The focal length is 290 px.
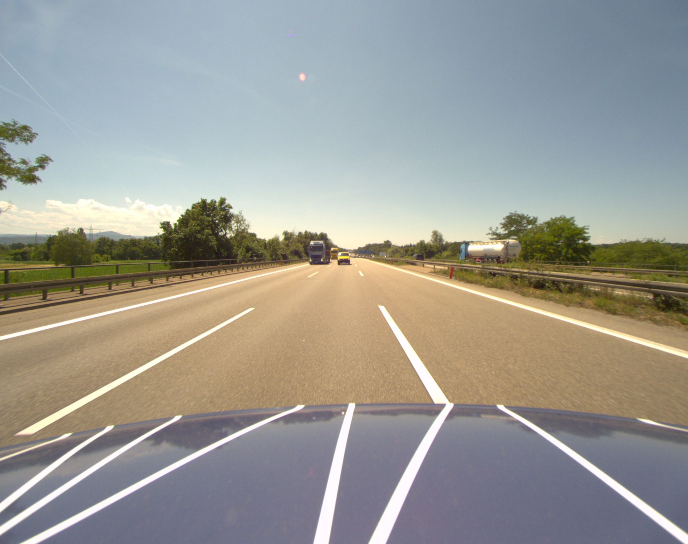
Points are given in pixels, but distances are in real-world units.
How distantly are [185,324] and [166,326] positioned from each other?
16.4 inches

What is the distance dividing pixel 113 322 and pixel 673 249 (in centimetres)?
8902

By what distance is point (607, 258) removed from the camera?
57142 mm

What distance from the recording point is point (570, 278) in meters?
9.51

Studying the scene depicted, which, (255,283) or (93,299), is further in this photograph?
(255,283)

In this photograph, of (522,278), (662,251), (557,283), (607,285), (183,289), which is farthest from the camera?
(662,251)

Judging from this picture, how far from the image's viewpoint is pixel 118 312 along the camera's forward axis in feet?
29.9

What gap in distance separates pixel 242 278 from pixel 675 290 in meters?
20.2

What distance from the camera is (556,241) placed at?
41.9 metres

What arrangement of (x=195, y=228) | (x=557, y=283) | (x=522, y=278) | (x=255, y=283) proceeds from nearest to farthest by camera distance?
(x=557, y=283) < (x=522, y=278) < (x=255, y=283) < (x=195, y=228)

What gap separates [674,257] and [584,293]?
252ft

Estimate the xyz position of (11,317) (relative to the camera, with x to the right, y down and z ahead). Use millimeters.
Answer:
(-9357, 1263, 8509)

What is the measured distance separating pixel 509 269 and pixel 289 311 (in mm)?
10589

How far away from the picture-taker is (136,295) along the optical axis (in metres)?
13.1

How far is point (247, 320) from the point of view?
7786 millimetres

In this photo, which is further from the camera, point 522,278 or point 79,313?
point 522,278

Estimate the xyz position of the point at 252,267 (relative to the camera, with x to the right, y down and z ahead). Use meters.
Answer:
(-10.30, -0.53, 33.02)

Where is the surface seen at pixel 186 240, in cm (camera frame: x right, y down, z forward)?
(-1913, -384, 3565)

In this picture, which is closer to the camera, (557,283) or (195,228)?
(557,283)

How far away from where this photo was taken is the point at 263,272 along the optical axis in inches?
1061

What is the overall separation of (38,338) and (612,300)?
48.2 feet

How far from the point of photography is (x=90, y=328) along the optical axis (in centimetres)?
715

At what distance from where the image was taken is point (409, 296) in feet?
35.7
